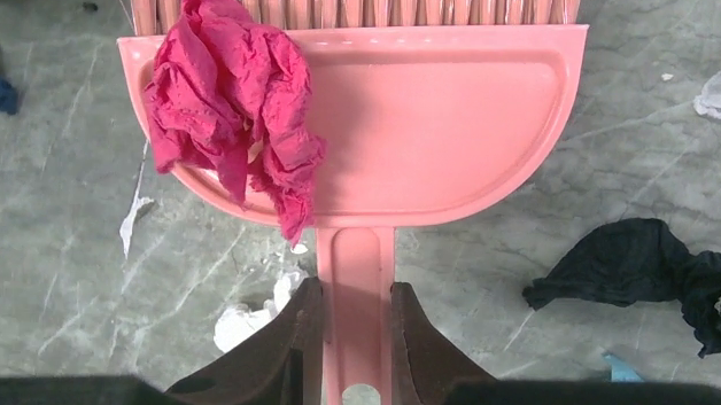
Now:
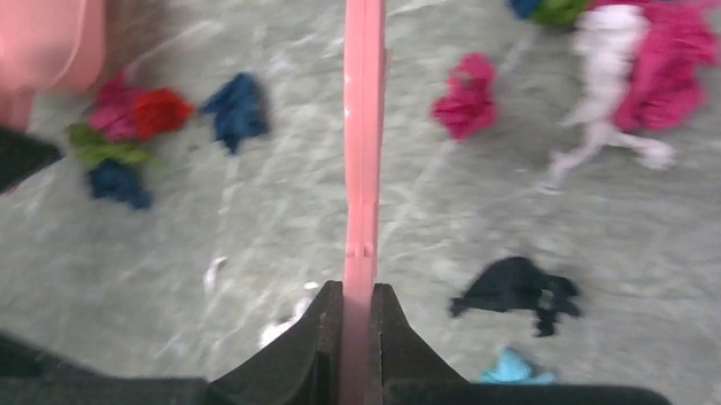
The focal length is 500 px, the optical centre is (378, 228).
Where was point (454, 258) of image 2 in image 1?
[538, 216]
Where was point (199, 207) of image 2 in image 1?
[103, 112]
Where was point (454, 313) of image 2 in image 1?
[530, 301]
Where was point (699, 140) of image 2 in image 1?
out of view
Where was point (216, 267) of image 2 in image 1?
[137, 214]
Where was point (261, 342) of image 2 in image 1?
[217, 334]
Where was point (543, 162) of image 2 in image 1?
[713, 66]
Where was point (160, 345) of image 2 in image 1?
[47, 332]
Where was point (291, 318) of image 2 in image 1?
[267, 302]
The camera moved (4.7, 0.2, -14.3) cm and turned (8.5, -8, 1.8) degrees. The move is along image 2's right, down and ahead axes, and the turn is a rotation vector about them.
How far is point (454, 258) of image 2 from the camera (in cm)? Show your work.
Same point in image 1: (538, 216)
Lens distortion: small
With the camera's turn undone = (538, 216) rotated by (-8.5, 8, -1.8) degrees = (621, 286)
Disparity in x = 621 - 454 = 167 px
Pixels from centre = 621 - 378 = 243 px
Depth = (focal length × move right - pixels from centre × move ahead) / disparity = (500 × 4.7 - 243 × (-14.3)) / 167 = (2350 - (-3474.9)) / 167 = 5824.9 / 167 = 34.9 cm
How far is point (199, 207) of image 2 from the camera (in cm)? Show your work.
Same point in image 1: (103, 112)
Lens distortion: small
With the camera's turn undone = (103, 112) rotated by (-8.5, 8, -1.8) degrees = (191, 200)
Disparity in x = 191 - 199 = -8 px, too small to triangulate
Estimated depth ≈ 39.9 cm
